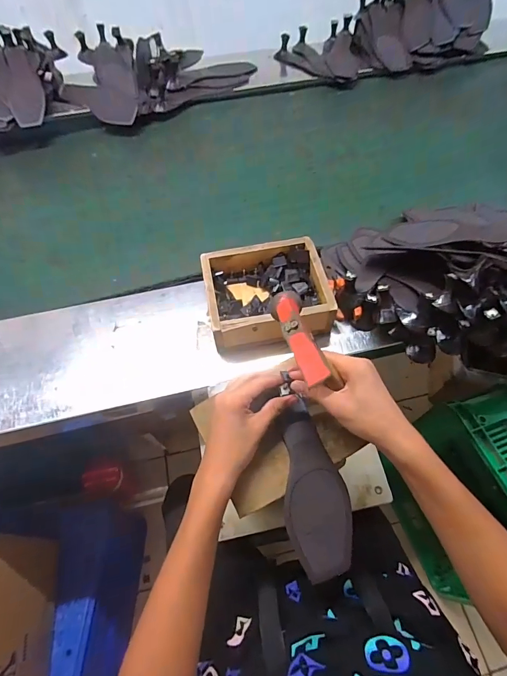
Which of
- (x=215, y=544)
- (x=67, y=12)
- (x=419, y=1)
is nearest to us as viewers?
(x=215, y=544)

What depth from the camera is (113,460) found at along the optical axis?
1.021 meters

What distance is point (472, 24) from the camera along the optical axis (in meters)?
0.959

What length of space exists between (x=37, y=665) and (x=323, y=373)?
0.889 metres

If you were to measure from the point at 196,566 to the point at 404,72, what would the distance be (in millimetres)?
1239

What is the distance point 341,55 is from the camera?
97.7 cm

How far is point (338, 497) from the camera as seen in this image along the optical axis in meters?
0.412

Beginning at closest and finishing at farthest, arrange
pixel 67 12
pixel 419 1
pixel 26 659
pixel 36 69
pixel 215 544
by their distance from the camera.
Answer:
pixel 215 544, pixel 26 659, pixel 36 69, pixel 419 1, pixel 67 12

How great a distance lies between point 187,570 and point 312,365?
0.245 m

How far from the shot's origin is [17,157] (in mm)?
866

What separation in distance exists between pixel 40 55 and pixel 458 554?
1.261m

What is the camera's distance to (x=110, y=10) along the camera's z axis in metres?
1.448

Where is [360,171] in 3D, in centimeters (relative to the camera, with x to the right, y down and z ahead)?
(31.2, -48.4, 106.9)

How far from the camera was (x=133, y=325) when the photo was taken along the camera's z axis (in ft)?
1.885

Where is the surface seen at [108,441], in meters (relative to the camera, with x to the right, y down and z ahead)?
(-0.416, 0.298, 1.019)

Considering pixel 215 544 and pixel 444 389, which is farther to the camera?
pixel 444 389

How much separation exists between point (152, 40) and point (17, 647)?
1378 mm

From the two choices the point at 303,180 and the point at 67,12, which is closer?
the point at 303,180

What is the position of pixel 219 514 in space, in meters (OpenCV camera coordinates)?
(-0.037, 0.191, 0.380)

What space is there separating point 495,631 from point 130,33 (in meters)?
2.062

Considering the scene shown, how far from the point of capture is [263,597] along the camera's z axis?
419 mm

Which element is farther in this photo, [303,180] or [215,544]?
[303,180]

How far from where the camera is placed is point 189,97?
0.908 metres
